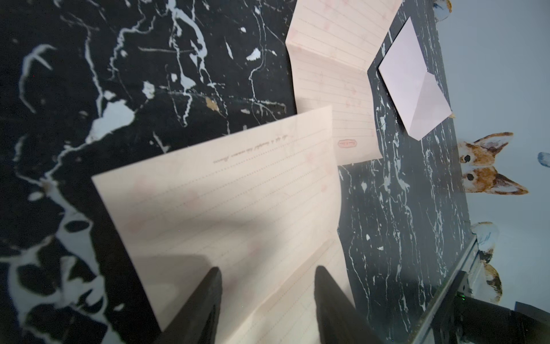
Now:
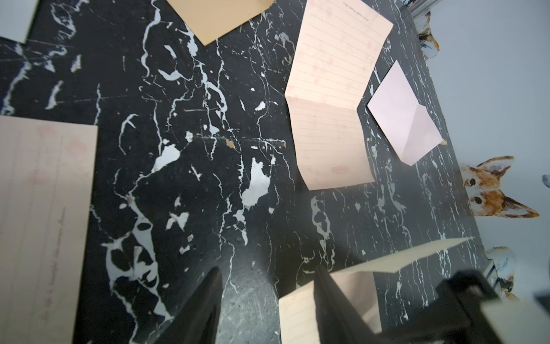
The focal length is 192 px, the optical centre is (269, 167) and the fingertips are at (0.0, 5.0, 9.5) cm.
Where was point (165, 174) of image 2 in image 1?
[111, 146]
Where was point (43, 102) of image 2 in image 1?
out of view
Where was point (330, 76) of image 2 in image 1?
[343, 22]
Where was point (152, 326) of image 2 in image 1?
out of view
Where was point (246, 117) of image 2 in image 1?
[234, 68]
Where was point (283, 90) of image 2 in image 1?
[283, 36]
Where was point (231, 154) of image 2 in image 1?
[214, 120]
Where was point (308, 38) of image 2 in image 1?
out of view
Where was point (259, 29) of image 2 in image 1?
out of view
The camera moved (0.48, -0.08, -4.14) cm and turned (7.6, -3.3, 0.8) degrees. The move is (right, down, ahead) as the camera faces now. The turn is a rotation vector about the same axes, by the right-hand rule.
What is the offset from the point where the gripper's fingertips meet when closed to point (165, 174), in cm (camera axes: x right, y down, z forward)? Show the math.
Same point in image 1: (111, 146)
Lens distortion: small
Corrected for the turn = (111, 146) rotated by (-7.6, 3.3, -0.8) degrees = (129, 174)
Parallax in x = 129 - 165 = -36 px
Pixels from centre = 129 - 269 = -140 px
Depth = (focal length * move right - pixels from centre * move ahead) / parallax = (192 * 0.48 - (-140) * (-4.14)) / (-36) = (92.16 - 579.6) / (-36) = -487.44 / (-36) = 13.5 cm
Right of the camera = (x - centre x) * depth / focal length = (165 - 269) * 13.5 / 192 = -7.3 cm
Down from the camera = (y - centre y) * depth / focal length = (174 - 167) * 13.5 / 192 = 0.5 cm
Offset = (right, down, depth) - fingertips = (-7.3, 0.5, 13.5) - (0.0, 5.0, 9.5) = (-7.3, -4.5, 4.0) cm
Between the fingers? no
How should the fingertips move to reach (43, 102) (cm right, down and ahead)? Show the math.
Same point in image 1: out of view, so can't triangulate
Depth: about 10.8 cm
Right of the camera: about -12.7 cm
Down from the camera: about -3.4 cm
Offset = (right, down, depth) - fingertips = (-12.7, -3.4, 10.8) - (0.0, 5.0, 9.5) = (-12.7, -8.4, 1.3) cm
Between the fingers? no
